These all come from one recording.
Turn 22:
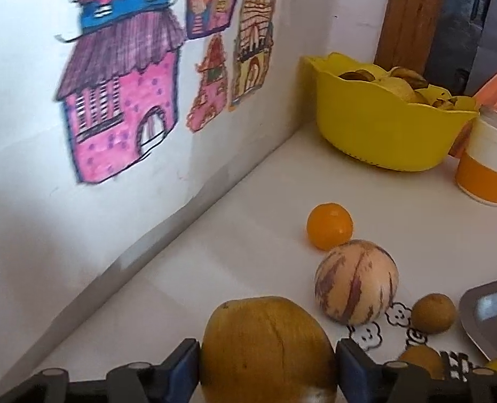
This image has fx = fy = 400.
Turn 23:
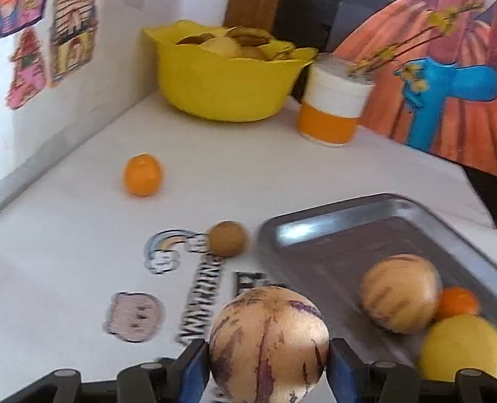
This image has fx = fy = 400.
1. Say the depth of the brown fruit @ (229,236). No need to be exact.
11 in
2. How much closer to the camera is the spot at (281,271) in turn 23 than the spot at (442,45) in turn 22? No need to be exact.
16 in
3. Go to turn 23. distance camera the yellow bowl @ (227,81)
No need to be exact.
17 in
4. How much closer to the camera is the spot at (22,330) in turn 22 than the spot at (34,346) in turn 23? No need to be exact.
2 in
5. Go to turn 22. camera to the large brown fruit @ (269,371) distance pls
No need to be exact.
4 in
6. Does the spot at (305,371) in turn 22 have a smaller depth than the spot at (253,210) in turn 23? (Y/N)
Y
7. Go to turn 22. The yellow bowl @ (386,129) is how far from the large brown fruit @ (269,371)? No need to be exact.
13 in
